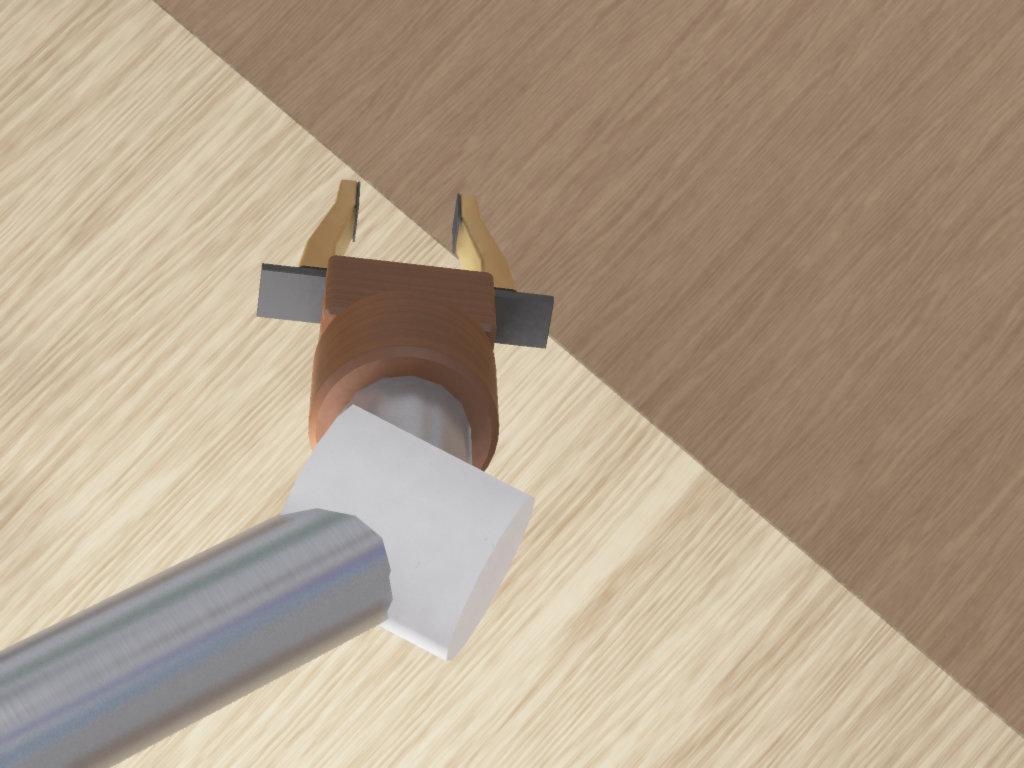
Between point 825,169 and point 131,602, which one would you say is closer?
point 131,602

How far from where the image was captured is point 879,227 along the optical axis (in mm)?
2182

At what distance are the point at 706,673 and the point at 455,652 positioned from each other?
472mm

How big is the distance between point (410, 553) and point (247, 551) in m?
0.06

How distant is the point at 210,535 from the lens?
53.23 inches

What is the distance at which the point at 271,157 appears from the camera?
142.4 centimetres

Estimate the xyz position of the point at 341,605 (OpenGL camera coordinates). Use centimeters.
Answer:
(-5.9, -7.7, -83.5)

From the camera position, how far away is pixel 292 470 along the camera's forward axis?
1.36 meters

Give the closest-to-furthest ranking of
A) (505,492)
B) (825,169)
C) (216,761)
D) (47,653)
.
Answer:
(47,653) → (505,492) → (216,761) → (825,169)

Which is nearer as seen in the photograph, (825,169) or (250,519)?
(250,519)

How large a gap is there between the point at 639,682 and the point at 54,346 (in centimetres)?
38.8

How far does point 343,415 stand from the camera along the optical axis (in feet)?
2.84

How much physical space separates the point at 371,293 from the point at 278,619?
0.665ft

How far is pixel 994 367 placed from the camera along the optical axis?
84.22 inches

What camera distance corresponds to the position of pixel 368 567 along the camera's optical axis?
0.84 meters

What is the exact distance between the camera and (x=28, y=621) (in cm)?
133.7

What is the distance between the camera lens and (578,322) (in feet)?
7.07

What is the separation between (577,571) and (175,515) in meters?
0.23

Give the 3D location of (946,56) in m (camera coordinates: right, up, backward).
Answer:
(0.404, 0.305, -2.235)

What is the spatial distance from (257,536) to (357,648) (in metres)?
0.50

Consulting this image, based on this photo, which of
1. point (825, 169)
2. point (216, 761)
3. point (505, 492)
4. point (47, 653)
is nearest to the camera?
point (47, 653)

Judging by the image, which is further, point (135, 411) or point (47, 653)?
point (135, 411)

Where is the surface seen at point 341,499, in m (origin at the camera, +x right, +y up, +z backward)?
(-0.060, -0.041, -0.846)
